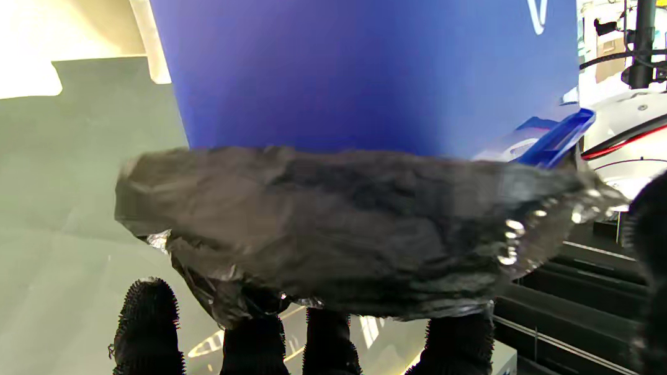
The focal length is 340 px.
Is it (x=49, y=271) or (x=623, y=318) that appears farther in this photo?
(x=623, y=318)

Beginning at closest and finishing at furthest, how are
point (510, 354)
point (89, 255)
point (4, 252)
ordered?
point (4, 252), point (89, 255), point (510, 354)

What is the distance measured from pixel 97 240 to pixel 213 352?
28.4cm

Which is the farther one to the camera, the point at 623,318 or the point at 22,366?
the point at 623,318

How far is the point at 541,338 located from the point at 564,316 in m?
0.269

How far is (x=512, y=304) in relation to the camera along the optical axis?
2919 millimetres

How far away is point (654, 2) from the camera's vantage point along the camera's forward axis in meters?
0.786

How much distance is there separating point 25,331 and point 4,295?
0.055 m

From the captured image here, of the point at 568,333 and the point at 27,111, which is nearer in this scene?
the point at 27,111

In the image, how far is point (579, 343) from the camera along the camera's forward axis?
2.481 meters

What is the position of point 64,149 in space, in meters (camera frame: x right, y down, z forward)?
(-0.359, -0.050, 0.447)

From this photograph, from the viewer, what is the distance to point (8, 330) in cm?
40.7

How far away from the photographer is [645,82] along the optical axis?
2.767 feet

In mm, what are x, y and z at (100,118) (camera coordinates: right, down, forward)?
(-329, -98, 477)

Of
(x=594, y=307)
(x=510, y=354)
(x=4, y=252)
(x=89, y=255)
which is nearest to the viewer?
(x=4, y=252)

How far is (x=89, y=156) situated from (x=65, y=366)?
29.5 cm

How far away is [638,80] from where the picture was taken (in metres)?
0.850

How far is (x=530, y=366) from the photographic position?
272.5cm

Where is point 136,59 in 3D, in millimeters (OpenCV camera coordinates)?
(-295, -190, 509)

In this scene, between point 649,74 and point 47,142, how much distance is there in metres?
1.222

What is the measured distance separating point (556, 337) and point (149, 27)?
3.246m

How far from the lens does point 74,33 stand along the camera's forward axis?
45.3 centimetres

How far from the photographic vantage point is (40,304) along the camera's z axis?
0.429 meters
